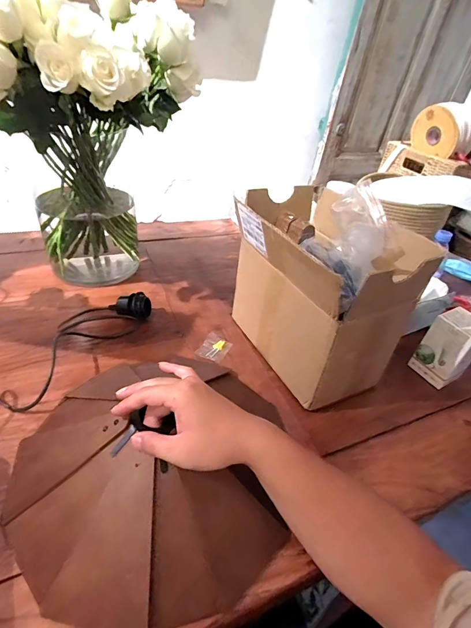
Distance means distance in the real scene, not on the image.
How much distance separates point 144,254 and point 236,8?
923mm

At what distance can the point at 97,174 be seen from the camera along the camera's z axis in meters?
0.626

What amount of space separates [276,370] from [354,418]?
0.460 ft

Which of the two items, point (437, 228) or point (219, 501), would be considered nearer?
point (219, 501)

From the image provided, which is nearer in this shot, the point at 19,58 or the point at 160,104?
the point at 19,58

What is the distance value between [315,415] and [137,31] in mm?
641

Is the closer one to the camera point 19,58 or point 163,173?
point 19,58

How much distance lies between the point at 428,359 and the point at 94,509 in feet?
1.810

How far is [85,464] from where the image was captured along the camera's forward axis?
1.198ft

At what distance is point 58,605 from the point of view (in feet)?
1.025

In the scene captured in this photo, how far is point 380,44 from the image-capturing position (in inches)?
45.91

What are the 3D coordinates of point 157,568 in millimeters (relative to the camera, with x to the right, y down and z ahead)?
(-74, 243, 323)

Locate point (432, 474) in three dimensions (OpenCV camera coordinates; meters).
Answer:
(0.274, 0.224, 0.473)

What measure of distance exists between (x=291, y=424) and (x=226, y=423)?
20.7 cm

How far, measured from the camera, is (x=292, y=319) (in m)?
0.499

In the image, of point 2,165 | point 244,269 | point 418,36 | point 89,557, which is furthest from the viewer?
point 418,36

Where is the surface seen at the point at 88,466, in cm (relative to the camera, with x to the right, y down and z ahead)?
(-15.7, 16.3, 36.2)

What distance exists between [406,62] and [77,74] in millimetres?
1332

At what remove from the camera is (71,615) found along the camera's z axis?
311 millimetres

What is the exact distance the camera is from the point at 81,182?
2.053 ft

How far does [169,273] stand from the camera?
2.583 ft

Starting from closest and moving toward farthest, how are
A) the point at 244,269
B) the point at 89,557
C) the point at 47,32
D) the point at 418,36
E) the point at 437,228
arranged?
the point at 89,557
the point at 47,32
the point at 244,269
the point at 437,228
the point at 418,36

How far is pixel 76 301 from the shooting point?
0.678 meters
